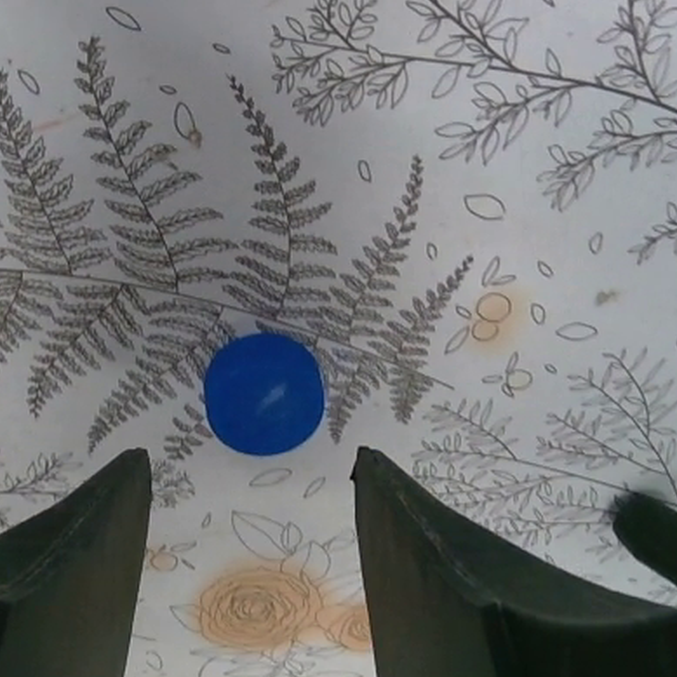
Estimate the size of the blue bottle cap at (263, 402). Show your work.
Actual span ~ 3.1 cm
Edge pixels: (263, 333), (263, 455)
Span in the image = 455 - 333 = 122 px
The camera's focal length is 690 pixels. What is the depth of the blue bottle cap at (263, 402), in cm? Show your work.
Depth = focal length * actual span / span in the image = 690 * 3.1 / 122 = 17.5 cm
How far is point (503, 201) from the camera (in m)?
0.155
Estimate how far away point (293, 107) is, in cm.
14.2
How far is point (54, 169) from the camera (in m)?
0.146
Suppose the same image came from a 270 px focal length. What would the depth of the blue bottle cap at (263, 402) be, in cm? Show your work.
Depth = focal length * actual span / span in the image = 270 * 3.1 / 122 = 6.9 cm
